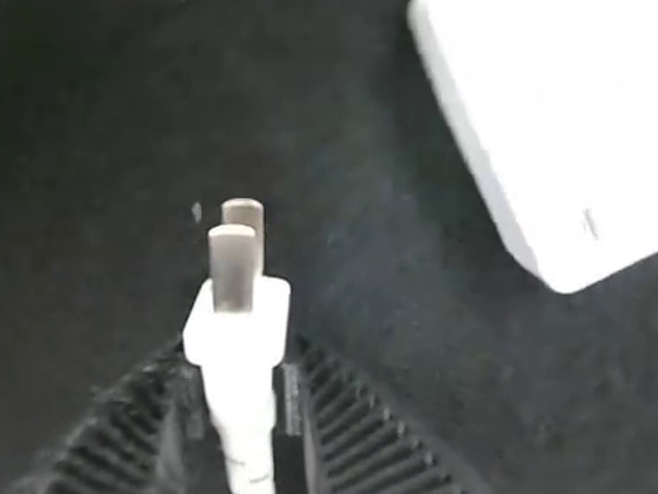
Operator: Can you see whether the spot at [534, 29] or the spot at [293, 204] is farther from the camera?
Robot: spot at [293, 204]
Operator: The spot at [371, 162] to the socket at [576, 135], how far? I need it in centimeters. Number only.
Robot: 3.2
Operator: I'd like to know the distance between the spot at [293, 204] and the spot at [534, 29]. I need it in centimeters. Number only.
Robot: 4.5
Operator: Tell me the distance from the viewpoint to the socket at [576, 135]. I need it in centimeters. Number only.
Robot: 9.5
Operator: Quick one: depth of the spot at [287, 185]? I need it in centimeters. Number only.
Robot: 11.3
